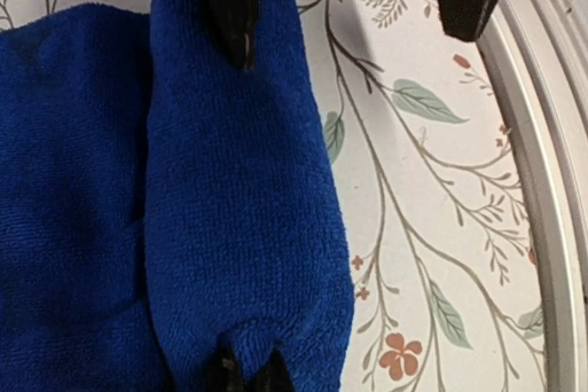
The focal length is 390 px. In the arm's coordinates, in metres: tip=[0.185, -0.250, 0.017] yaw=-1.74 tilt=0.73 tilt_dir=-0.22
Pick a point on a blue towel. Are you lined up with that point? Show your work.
Blue towel: at (81, 242)
Where the gripper would land if lowered straight down: (246, 352)
Gap right in the picture: about -0.048 m
Gap up in the picture: about 0.032 m
Picture right, in the arm's axes = (cos(yaw), sin(yaw)) = (cos(-1.74), sin(-1.74)) = (-0.168, -0.986)
Picture up, in the arm's axes = (-sin(yaw), cos(yaw)) = (0.986, -0.168)
Move = gap right * picture right + gap up * picture up = -0.048 * (-0.168, -0.986) + 0.032 * (0.986, -0.168) = (0.040, 0.042) m
New position = tip + move = (0.185, -0.250) + (0.040, 0.042) = (0.225, -0.208) m
Distance to move = sqrt(0.040^2 + 0.042^2) = 0.058 m
Lined up (within 0.02 m)? 0.058 >= 0.02, so no
